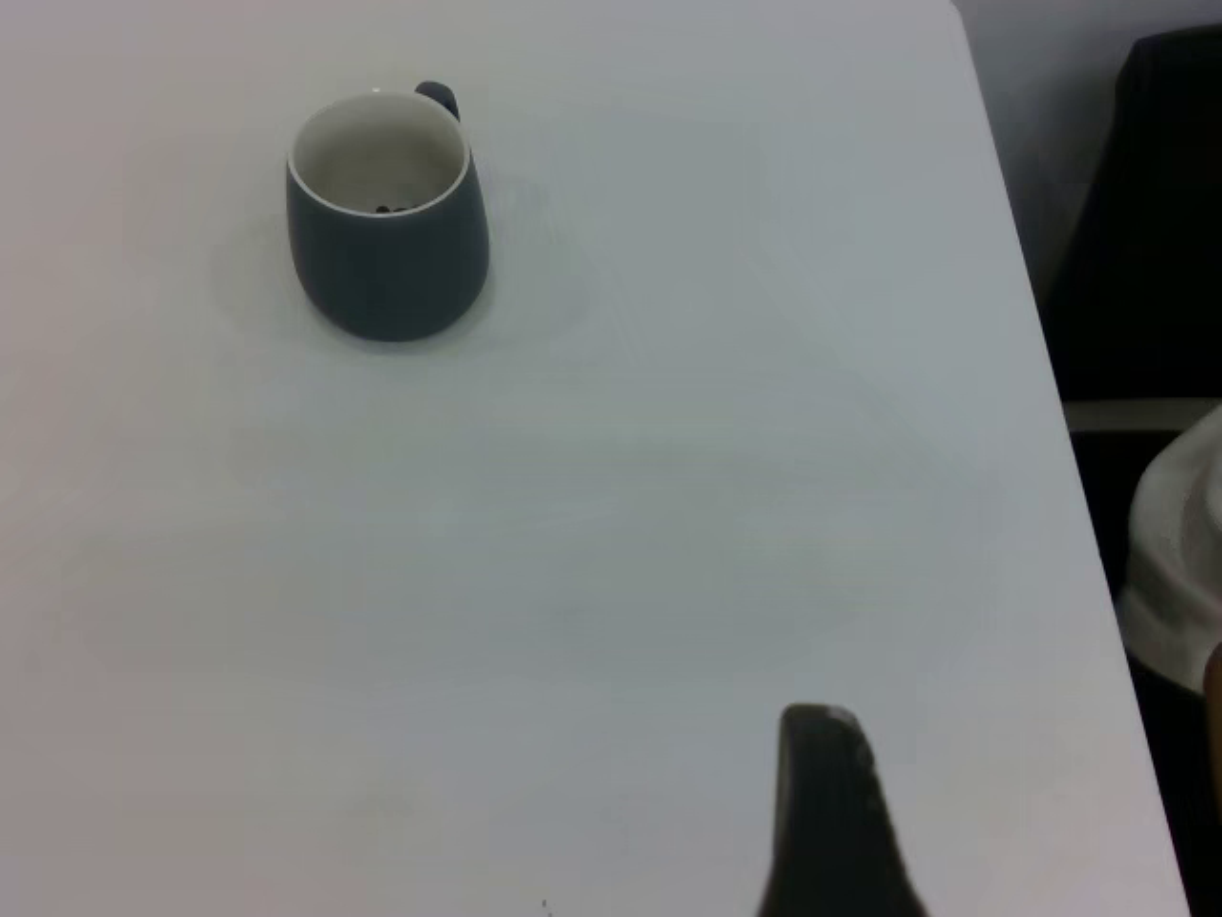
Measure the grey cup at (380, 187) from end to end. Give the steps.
Physical size ≈ 11.4 cm
Edge pixels: (364, 95), (407, 338)
Size in pixels = √((407 − 364)² + (338 − 95)²) = 247 px
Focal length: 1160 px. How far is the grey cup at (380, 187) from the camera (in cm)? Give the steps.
Depth = focal length × physical size / size in pixels = 1160 × 11.4 / 247 = 53.5 cm
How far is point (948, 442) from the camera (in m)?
0.541
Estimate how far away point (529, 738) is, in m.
0.463
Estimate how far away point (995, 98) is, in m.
0.843
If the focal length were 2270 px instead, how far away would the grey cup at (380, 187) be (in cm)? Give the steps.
Depth = focal length × physical size / size in pixels = 2270 × 11.4 / 247 = 104.8 cm
